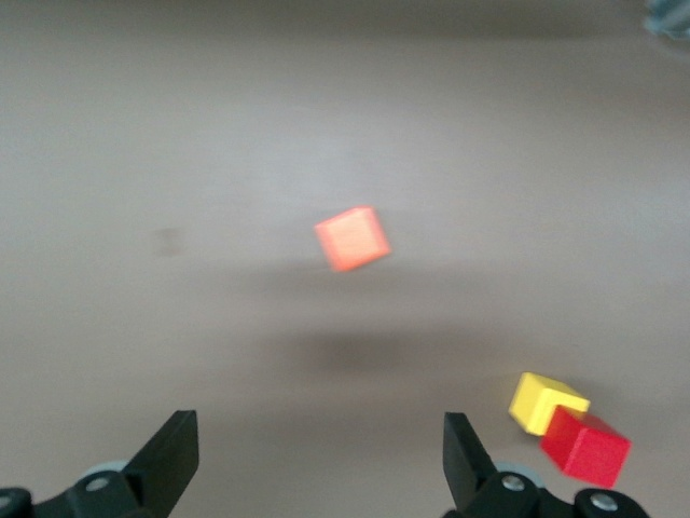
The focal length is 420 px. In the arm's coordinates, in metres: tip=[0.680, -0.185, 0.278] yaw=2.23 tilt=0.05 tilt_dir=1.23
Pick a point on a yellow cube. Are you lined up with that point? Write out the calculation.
Yellow cube: at (537, 396)
Spot straight below the gripper: (332, 288)
Gap right in the picture: about 0.209 m
Gap up in the picture: about -0.110 m
Picture right, in the arm's axes = (cos(yaw), sin(yaw)) = (cos(2.23), sin(2.23)) = (-0.612, 0.790)
Picture up, in the arm's axes = (-sin(yaw), cos(yaw)) = (-0.790, -0.612)
Move = gap right * picture right + gap up * picture up = 0.209 * (-0.612, 0.790) + (-0.110) * (-0.790, -0.612) = (-0.041, 0.232) m
New position = tip + move = (0.680, -0.185) + (-0.041, 0.232) = (0.639, 0.047) m
Distance to move = sqrt((-0.041)^2 + 0.232^2) = 0.236 m
Lined up (within 0.02 m)? 0.236 >= 0.02, so no
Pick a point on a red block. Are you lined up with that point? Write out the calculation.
Red block: at (588, 450)
Spot straight below the gripper: (332, 288)
Gap right in the picture: about 0.229 m
Gap up in the picture: about -0.136 m
Picture right, in the arm's axes = (cos(yaw), sin(yaw)) = (cos(2.23), sin(2.23)) = (-0.612, 0.790)
Picture up, in the arm's axes = (-sin(yaw), cos(yaw)) = (-0.790, -0.612)
Move = gap right * picture right + gap up * picture up = 0.229 * (-0.612, 0.790) + (-0.136) * (-0.790, -0.612) = (-0.033, 0.264) m
New position = tip + move = (0.680, -0.185) + (-0.033, 0.264) = (0.647, 0.079) m
Distance to move = sqrt((-0.033)^2 + 0.264^2) = 0.266 m
Lined up (within 0.02 m)? 0.266 >= 0.02, so no
